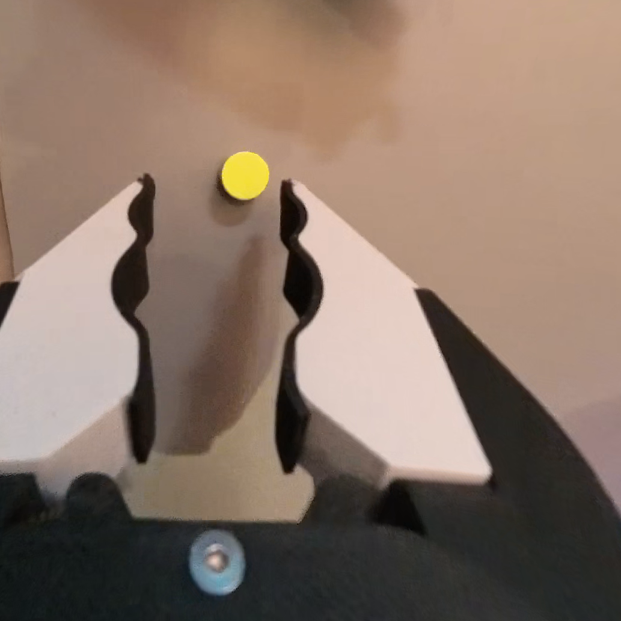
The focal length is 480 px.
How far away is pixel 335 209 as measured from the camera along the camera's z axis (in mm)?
181

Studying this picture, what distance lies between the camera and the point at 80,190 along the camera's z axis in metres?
0.15

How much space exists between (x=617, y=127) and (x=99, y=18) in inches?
7.75

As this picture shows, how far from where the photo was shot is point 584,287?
0.22 metres

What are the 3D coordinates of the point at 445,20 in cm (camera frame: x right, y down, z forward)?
(4.7, -10.5, 16.9)

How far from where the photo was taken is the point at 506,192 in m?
0.20

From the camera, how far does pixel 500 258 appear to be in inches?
8.11

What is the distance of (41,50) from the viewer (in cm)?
13.4

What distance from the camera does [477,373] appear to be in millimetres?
84

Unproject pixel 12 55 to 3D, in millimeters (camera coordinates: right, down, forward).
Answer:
(-98, -83, 132)

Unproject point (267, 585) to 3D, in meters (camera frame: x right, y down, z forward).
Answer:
(-0.005, 0.026, 0.054)

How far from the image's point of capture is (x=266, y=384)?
0.20 meters

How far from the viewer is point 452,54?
17.4cm
